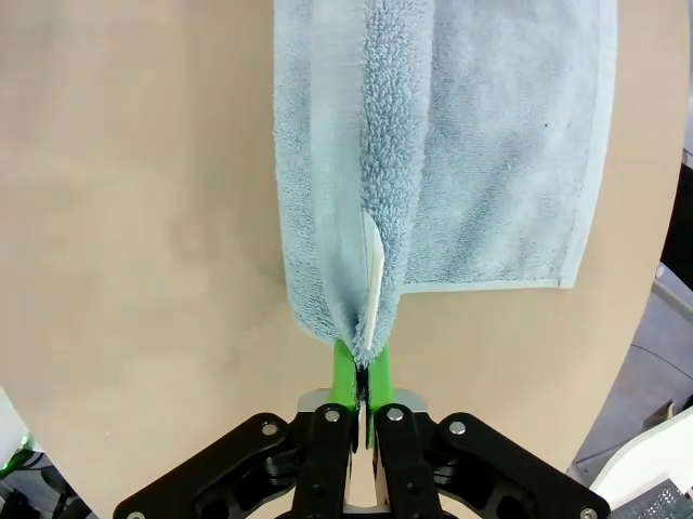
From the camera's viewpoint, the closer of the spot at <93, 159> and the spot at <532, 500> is the spot at <532, 500>.
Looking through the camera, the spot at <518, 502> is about 77 mm away.
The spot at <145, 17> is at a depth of 155 mm.
